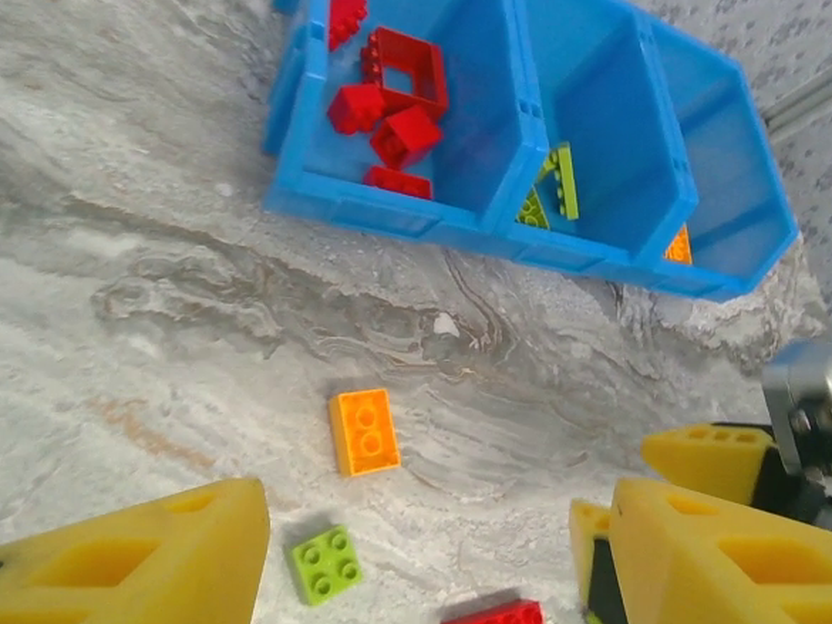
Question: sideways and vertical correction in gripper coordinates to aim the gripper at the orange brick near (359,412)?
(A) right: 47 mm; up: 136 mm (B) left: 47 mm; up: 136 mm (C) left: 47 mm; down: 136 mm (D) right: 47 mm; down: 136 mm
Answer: (C) left: 47 mm; down: 136 mm

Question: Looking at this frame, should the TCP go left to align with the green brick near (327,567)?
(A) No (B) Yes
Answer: (B) Yes

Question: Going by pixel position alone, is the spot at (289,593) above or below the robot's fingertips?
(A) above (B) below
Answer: (B) below

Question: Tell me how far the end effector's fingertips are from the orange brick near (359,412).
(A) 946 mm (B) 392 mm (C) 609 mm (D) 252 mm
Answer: (D) 252 mm

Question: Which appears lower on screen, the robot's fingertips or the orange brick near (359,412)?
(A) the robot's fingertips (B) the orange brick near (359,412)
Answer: (A) the robot's fingertips

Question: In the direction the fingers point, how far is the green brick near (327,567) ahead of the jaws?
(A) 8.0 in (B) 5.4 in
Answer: (B) 5.4 in

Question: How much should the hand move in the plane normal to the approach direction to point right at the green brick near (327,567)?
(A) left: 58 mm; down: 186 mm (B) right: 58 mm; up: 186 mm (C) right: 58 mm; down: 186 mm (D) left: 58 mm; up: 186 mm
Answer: (A) left: 58 mm; down: 186 mm

